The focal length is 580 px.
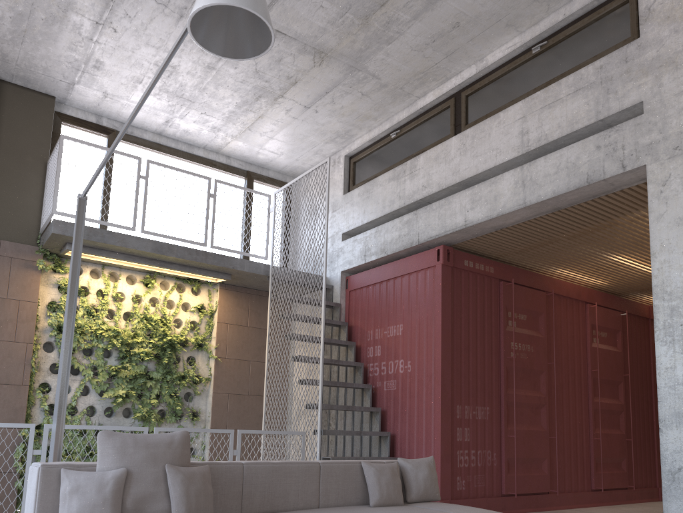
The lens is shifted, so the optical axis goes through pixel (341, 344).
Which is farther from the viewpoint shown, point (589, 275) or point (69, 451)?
point (589, 275)

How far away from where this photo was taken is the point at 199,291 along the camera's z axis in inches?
335

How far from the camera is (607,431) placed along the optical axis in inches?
330

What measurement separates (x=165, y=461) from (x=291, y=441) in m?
3.15

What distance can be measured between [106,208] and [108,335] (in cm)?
173

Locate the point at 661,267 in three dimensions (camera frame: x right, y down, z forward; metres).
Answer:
(2.51, -0.60, 4.59)

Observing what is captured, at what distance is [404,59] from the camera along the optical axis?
6.51 m

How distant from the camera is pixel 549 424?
25.2 ft

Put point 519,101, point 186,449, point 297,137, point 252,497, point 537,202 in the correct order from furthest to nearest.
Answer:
point 297,137, point 519,101, point 537,202, point 252,497, point 186,449

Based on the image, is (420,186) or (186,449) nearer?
(186,449)

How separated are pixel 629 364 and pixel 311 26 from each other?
6650 millimetres

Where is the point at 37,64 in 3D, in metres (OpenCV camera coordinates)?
(-3.54, -3.25, 6.79)

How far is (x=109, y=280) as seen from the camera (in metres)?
7.71

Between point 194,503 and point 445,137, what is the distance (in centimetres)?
528

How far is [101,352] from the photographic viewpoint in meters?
7.55

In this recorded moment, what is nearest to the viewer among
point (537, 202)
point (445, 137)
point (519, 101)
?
point (537, 202)

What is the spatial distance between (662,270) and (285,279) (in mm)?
4366

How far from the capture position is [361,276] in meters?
8.02

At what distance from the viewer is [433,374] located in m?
6.70

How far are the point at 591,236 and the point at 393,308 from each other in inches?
95.7

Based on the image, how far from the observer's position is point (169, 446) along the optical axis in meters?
3.51

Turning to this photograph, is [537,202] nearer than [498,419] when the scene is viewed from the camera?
Yes

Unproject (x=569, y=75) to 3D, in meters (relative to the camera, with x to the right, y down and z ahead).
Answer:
(2.14, -2.52, 5.49)
